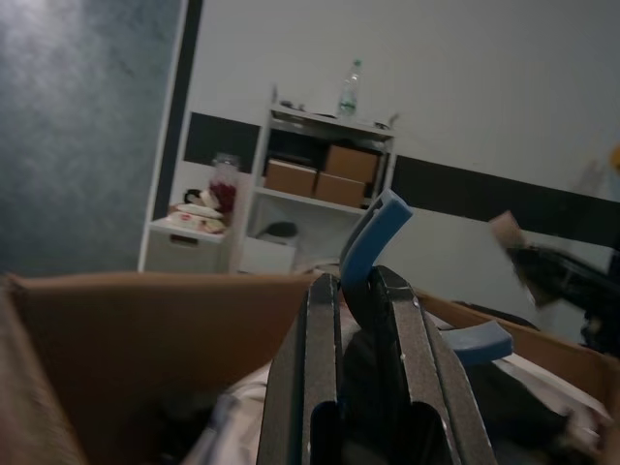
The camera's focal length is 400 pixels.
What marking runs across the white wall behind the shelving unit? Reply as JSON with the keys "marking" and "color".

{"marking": "wide horizontal stripe", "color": "black"}

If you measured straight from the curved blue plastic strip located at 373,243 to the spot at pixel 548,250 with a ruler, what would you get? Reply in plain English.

roughly 23.6 cm

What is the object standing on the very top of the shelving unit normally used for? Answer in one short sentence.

It is a bottle, normally used for holding drinks or other liquids.

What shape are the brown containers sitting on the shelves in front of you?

Rectangular boxes

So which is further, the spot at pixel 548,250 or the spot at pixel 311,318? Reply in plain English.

The spot at pixel 548,250 is farther.

